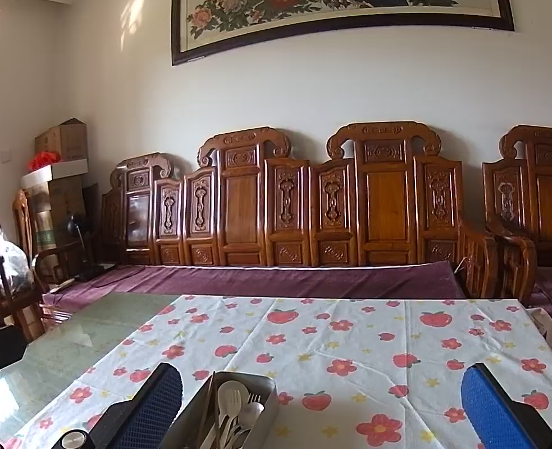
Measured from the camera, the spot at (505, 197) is 1.29m away.
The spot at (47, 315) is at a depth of 1.59m.
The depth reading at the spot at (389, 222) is 1.47m.
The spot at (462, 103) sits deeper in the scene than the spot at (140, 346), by 0.58m.
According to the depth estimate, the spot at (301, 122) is 1.65m from the camera.
